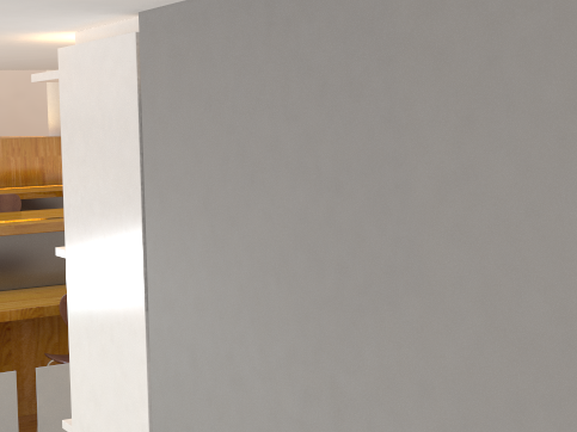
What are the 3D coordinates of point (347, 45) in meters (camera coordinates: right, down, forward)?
(0.06, -0.18, 1.13)

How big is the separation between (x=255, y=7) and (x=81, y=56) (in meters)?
0.59

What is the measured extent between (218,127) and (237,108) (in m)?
0.06

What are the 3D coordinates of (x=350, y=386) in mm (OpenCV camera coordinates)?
(67, 186, 1174)

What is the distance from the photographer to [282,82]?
1.25m

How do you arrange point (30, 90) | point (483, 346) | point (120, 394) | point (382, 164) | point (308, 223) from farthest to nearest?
point (30, 90) > point (120, 394) > point (308, 223) > point (382, 164) > point (483, 346)

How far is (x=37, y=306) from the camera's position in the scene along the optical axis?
4.54 metres

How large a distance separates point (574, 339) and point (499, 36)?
0.27 m

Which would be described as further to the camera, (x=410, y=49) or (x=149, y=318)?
(x=149, y=318)

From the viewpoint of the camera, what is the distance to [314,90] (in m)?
1.19

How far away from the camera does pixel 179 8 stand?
1.46 metres

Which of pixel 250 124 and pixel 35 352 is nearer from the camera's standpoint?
pixel 250 124

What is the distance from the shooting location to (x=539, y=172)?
0.91 metres

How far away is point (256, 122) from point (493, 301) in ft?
1.46

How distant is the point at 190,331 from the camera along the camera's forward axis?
150 centimetres

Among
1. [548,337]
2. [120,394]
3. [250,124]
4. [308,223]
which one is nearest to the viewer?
[548,337]

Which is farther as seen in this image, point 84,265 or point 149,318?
point 84,265

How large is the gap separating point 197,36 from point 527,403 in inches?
27.8

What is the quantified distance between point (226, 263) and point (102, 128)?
18.0 inches

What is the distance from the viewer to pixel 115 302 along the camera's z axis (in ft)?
5.69

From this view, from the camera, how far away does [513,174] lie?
941 millimetres

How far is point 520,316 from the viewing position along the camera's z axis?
0.95 m

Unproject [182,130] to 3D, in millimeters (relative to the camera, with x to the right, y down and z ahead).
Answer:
(-150, -120, 1480)
